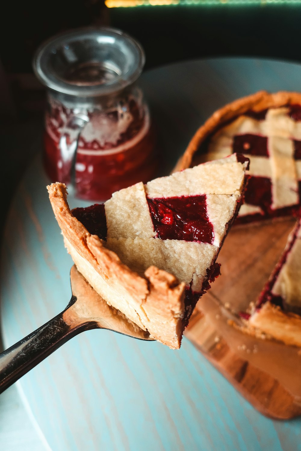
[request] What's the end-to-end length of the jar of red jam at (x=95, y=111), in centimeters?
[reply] 13.3 centimeters.
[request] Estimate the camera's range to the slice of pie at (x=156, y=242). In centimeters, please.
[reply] 33.7 centimeters.
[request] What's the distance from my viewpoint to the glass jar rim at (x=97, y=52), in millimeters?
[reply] 458 millimeters.
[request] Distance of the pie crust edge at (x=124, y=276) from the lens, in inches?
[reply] 12.2 inches.
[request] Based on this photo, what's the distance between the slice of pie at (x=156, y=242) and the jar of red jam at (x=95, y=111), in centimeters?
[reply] 14.2 centimeters.
